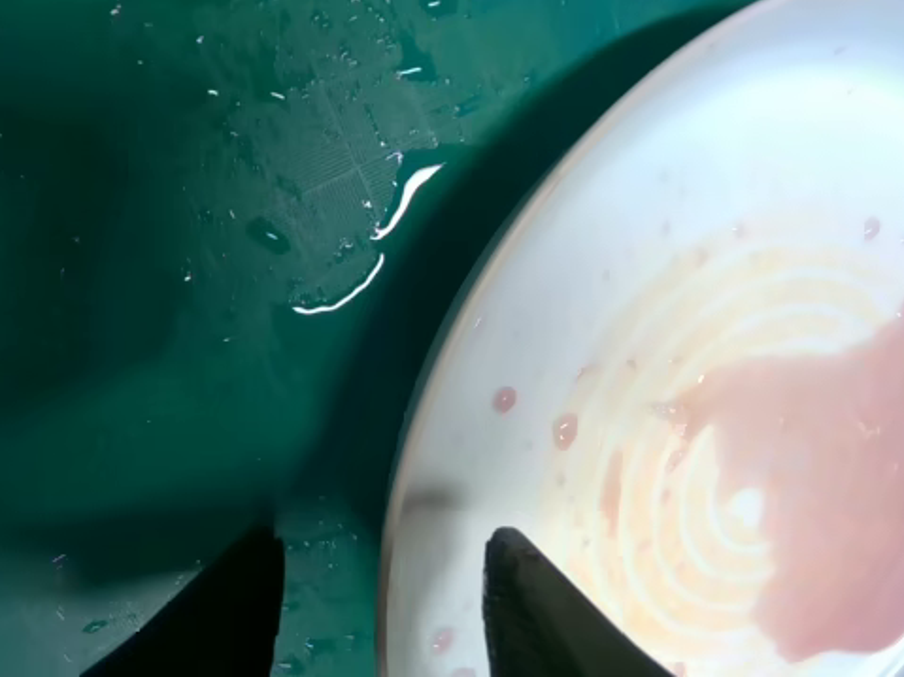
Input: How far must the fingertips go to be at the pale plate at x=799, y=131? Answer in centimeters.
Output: About 10.7 centimetres
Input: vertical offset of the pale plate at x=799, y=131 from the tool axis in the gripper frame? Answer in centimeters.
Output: Up 5.7 centimetres
